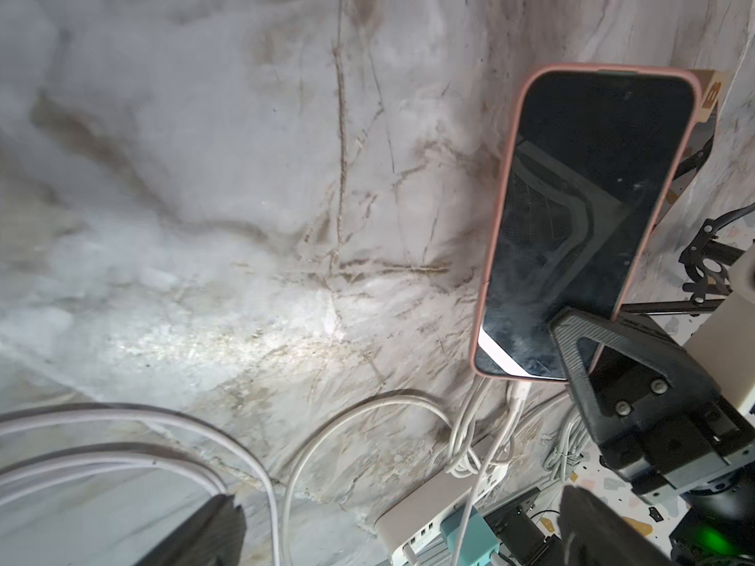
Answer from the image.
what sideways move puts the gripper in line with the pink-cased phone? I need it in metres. 0.047 m to the right
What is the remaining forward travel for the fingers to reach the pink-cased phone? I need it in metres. about 0.102 m
